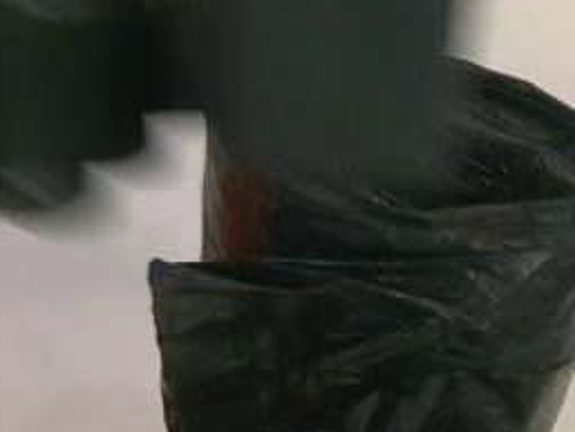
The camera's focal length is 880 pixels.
Ranking the spot at pixel <283, 54> and the spot at pixel <262, 278> by distance from the camera, which comes out farther? Answer in a sentence.
My answer is the spot at pixel <262, 278>.

The spot at pixel <551, 34> or the spot at pixel <307, 408>: which one is nearer the camera? Answer in a sentence.
The spot at pixel <307, 408> is closer.

How far does the camera sit from the spot at pixel <412, 289>, in cm? Tell me briefly.
9.4 centimeters.

What is the distance between the spot at pixel <345, 130> and the spot at pixel <283, 54>, measured point to point, in cm? Tell me briefly.
Looks like 0.9 centimeters.

How far back from the lens is the spot at pixel <345, 130>, in cm? Tell me briefly.
7.8 centimeters or so.

How much distance separates the camera from the spot at pixel <350, 113>, in cm? Tell me briefly.
7.7 centimeters or so.

